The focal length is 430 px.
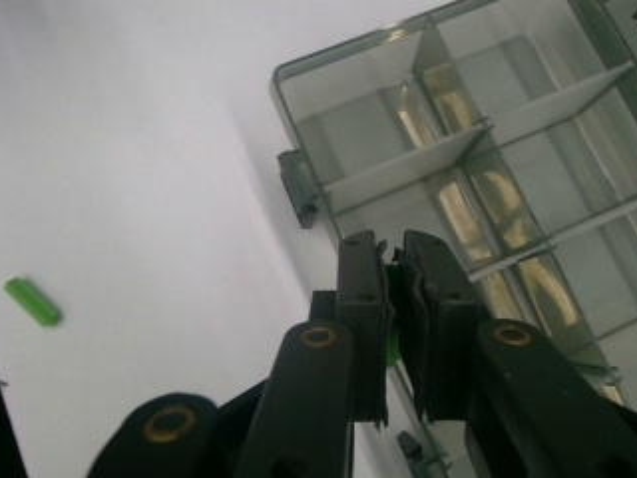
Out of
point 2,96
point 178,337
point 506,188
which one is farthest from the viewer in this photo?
point 2,96

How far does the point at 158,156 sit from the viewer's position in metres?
0.199

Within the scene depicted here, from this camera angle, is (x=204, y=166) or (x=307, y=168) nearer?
(x=307, y=168)

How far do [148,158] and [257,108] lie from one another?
2.11 inches

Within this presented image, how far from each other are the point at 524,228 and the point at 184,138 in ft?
0.490

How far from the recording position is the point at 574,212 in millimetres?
186

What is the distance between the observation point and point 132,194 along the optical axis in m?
0.196

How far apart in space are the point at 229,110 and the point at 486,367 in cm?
17.2

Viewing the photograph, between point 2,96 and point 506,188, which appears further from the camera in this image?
point 2,96

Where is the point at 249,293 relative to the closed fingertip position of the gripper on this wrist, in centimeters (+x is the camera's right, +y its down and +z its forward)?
(-4.6, 1.7, 7.6)

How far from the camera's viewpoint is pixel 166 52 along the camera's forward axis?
207 mm

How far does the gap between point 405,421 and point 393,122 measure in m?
0.130

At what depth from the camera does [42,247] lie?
194mm

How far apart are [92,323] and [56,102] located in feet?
0.334

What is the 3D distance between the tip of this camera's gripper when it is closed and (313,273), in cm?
7.9

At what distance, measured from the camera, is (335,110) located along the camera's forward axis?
19.8cm

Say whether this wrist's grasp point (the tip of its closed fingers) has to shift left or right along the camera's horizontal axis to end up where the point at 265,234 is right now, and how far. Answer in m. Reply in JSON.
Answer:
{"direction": "left", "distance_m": 0.040}

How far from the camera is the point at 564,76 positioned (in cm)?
19.5

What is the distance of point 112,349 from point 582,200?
8.42 inches

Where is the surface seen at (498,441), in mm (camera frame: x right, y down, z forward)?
(27, 30, 61)

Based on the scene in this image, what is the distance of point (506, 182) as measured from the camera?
6.00 inches

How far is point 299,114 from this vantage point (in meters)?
0.199

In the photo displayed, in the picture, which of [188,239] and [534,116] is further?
[188,239]

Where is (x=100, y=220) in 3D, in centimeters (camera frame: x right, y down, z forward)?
(-9.4, -0.8, 19.5)

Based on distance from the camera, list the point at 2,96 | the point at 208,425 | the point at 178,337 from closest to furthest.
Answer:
the point at 208,425 → the point at 178,337 → the point at 2,96

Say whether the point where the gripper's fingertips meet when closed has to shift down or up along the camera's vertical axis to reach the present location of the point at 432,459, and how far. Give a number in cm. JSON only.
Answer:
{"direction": "down", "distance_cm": 6.3}

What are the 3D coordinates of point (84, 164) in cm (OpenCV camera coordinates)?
(-10.3, -3.3, 19.9)
